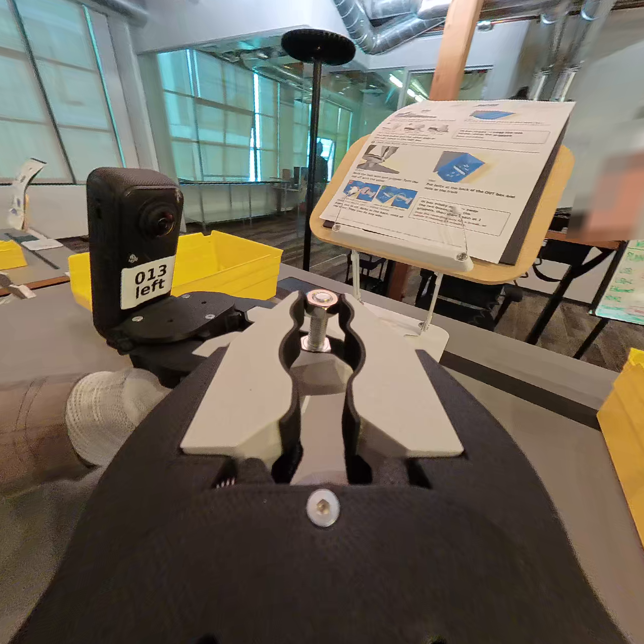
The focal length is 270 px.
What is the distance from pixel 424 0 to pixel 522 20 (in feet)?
4.132

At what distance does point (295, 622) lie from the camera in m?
0.038

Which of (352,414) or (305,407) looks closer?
(352,414)

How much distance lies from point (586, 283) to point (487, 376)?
4.406 metres

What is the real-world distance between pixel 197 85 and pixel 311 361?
667.3cm

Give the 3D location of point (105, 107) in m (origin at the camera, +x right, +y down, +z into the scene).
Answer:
(-3.170, -3.151, 3.963)

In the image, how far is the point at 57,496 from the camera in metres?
0.231

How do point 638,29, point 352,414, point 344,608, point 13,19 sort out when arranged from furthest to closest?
point 13,19, point 638,29, point 352,414, point 344,608

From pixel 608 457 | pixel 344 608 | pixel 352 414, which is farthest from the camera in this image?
pixel 608 457

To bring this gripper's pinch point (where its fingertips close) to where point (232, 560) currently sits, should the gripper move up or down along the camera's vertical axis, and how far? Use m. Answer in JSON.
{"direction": "down", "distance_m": 0.053}

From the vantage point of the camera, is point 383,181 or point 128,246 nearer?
point 128,246

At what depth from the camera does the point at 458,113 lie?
0.475m

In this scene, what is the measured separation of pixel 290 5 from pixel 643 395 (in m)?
3.657

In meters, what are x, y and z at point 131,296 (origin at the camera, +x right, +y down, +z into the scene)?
(-0.119, -0.016, 0.169)

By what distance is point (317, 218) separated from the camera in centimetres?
47.5

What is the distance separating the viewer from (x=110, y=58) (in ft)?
12.380

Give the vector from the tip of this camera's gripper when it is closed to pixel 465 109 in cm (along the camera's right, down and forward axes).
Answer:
(25.4, -36.3, 32.8)

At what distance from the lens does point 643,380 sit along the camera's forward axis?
29.1 cm

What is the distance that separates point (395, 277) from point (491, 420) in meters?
2.884

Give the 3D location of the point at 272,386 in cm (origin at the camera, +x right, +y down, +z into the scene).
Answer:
(-1.5, 1.9, 7.9)

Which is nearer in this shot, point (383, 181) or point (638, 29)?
point (383, 181)

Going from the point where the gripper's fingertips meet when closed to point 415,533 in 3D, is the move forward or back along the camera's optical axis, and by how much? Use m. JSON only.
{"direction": "back", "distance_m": 0.106}

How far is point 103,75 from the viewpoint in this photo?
377.9 cm

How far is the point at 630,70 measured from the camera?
2732 millimetres

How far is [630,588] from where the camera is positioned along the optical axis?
211 mm

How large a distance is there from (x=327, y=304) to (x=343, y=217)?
1.183ft

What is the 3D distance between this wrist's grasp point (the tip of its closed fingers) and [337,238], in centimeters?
31.1
